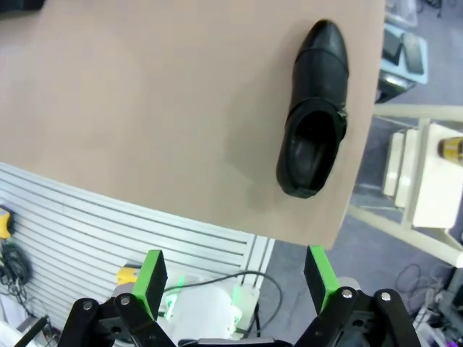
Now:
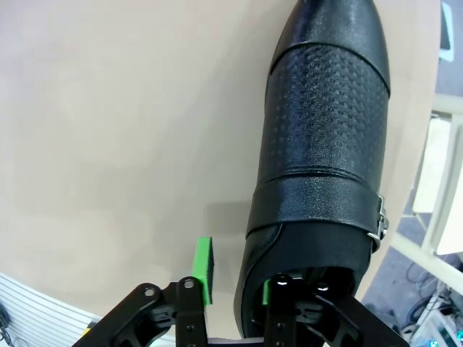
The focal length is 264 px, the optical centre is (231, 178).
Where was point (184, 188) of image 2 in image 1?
[251, 113]
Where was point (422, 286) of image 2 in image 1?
[410, 297]
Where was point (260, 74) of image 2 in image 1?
[291, 63]
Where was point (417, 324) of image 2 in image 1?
hidden
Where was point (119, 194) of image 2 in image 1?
[213, 114]
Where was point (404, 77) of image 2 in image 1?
[359, 69]
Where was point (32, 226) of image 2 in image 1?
[138, 138]
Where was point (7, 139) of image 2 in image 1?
[136, 80]
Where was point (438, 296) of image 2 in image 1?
[427, 308]
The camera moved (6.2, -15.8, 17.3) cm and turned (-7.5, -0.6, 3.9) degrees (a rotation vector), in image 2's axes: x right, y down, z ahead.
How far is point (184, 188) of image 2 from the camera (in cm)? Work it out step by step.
Match in image 1: (251, 113)
Lens distortion: small
Without the rotation = (251, 113) rotated by (7.5, 0.6, -3.9) degrees = (249, 73)
Shift in y = 73 − 188 = -115 px
Pixels from centre = 73 − 178 = -105 px
Depth = (focal length × move down − pixels from centre × move ahead) ÷ shift = (264 × (-15.8) − (-105) × 17.3) ÷ (-115) = (-4171.2 − (-1816.5)) ÷ (-115) = -2354.7 ÷ (-115) = 20.5 cm
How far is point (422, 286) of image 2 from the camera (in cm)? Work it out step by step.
Match in image 1: (410, 297)
Lens distortion: too large to triangulate
Depth ≈ 129.4 cm
